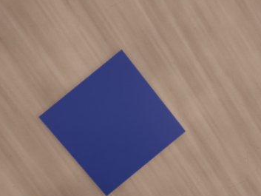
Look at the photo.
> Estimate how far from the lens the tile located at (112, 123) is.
185 millimetres
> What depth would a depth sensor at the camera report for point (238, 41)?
200 millimetres
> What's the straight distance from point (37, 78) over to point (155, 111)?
88 millimetres
